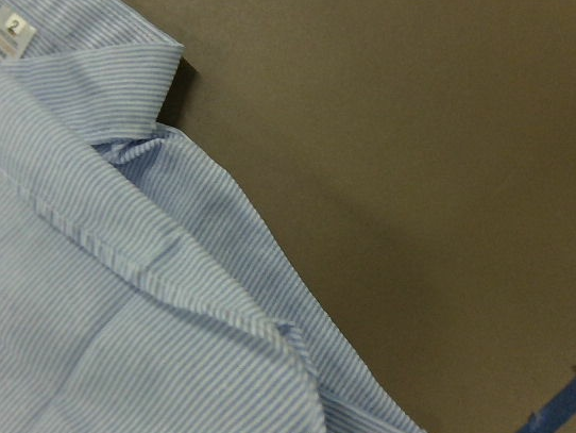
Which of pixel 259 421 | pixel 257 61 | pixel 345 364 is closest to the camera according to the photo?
pixel 259 421

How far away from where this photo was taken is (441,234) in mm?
218

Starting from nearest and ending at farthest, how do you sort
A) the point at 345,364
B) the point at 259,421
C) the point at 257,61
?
1. the point at 259,421
2. the point at 345,364
3. the point at 257,61

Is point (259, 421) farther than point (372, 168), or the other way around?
point (372, 168)

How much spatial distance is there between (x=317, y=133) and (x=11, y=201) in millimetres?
143

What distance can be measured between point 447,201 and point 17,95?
0.640 ft

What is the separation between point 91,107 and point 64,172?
0.127ft

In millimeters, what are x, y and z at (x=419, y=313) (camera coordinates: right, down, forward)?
(57, 42, 217)

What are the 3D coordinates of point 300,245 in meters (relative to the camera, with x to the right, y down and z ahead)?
(0.005, 0.013, 0.224)

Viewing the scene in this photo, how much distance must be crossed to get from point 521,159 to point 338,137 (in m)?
0.080

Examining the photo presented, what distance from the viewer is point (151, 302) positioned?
0.650 feet

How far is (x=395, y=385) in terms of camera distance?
0.708 ft

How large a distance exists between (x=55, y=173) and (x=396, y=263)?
15.1 centimetres

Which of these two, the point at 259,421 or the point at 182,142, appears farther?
the point at 182,142

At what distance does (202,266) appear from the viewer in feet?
0.623

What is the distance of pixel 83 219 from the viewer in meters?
0.201

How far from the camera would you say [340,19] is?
23.0 centimetres

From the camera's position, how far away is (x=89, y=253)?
0.682 ft

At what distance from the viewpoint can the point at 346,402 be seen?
7.84 inches

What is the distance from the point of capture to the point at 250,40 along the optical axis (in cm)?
23.4

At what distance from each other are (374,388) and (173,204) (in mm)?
117

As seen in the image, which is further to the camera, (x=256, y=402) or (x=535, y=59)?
(x=535, y=59)

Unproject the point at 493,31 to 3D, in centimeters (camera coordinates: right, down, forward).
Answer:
(9.3, -8.4, 22.3)
